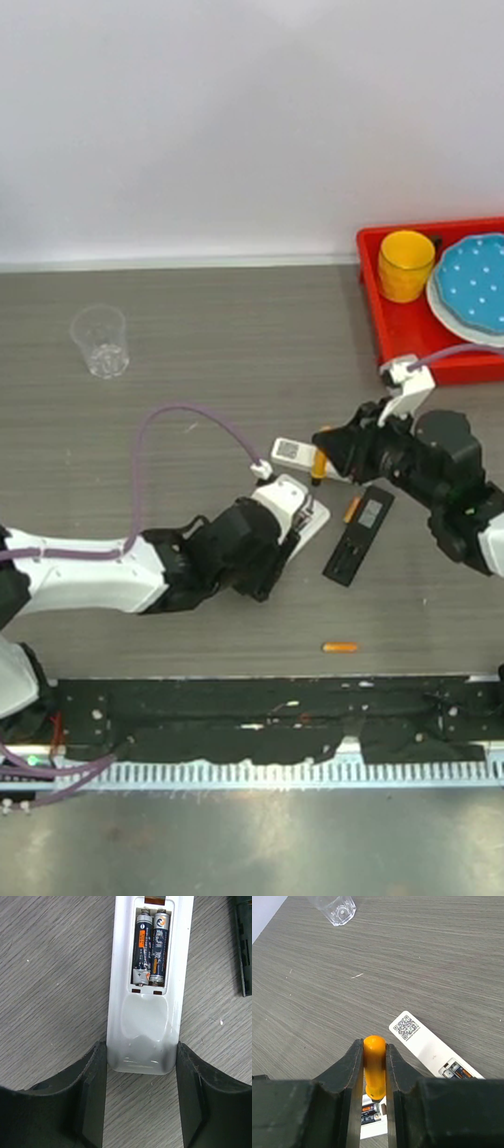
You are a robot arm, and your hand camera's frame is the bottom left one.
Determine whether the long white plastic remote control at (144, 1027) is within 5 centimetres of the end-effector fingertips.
Yes.
